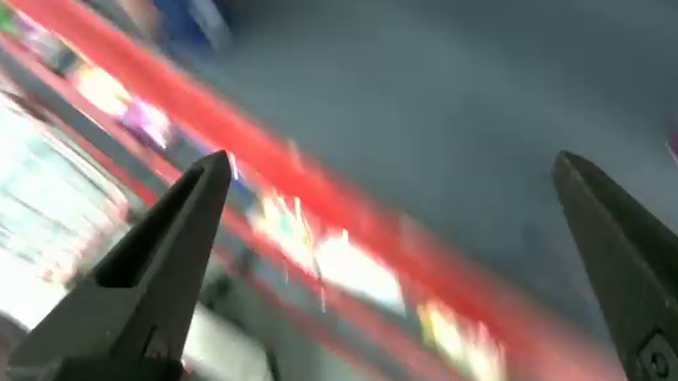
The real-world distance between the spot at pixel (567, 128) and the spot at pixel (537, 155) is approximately 3.1 cm.
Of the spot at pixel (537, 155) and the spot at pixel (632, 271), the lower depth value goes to the spot at pixel (632, 271).
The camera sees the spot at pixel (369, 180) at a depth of 24.8 cm.
